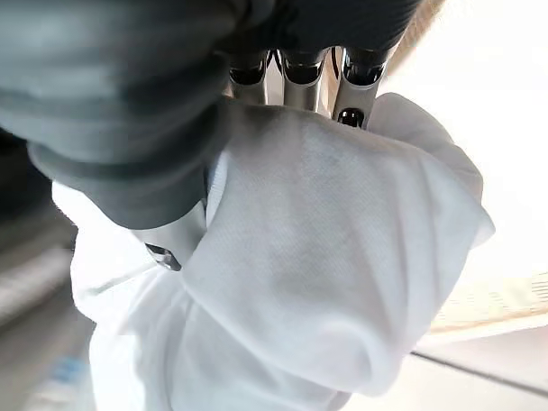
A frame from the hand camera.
depth from camera for the point at (382, 364)
Answer:
About 8.4 centimetres.
camera to the point at (208, 350) distance pls
Answer:
About 8.5 centimetres.
How far does the point at (402, 23) lie from the point of view of this shot?
Answer:
About 7.4 centimetres.
How far from the point at (333, 347) is the point at (203, 196)?
Answer:
About 5.5 centimetres.
What depth would a depth sensor at the camera report for the point at (287, 330)?
Answer:
About 7.3 centimetres.
From where this photo was taken, how far away is the point at (203, 196)?
Answer:
About 7.8 centimetres.
